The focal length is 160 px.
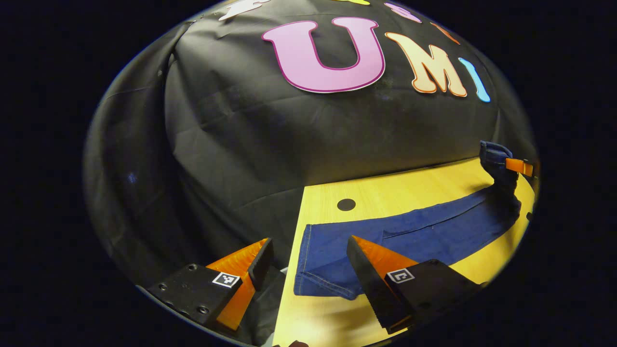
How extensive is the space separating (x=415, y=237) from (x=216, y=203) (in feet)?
2.071

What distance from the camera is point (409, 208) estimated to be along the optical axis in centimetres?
34.4

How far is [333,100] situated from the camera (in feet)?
1.143

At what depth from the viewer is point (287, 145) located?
432mm

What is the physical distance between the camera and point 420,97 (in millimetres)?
310

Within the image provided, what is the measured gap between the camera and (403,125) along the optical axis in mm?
375

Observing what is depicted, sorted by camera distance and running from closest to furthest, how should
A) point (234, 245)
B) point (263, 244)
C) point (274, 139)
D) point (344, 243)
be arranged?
point (263, 244), point (344, 243), point (274, 139), point (234, 245)

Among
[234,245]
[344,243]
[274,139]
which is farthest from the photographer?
[234,245]

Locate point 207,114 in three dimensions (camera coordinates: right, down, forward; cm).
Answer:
(-29.9, -20.9, 35.1)

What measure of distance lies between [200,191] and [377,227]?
58.1cm

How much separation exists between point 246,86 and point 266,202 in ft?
1.428

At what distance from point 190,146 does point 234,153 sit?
0.540 feet

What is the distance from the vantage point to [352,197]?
45.6 cm

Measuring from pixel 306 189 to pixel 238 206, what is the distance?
26.7cm

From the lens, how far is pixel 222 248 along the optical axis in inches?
19.90

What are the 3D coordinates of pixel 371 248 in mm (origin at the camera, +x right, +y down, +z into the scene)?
(54, 70, 110)

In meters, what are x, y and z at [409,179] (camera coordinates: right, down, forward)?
(0.351, 0.010, 0.454)

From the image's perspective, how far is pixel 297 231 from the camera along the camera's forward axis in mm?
383

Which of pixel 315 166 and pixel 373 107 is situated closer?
pixel 373 107

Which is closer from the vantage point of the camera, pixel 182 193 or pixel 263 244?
pixel 263 244

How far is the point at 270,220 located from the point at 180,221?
1.198 feet

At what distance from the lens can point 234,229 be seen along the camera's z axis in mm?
578
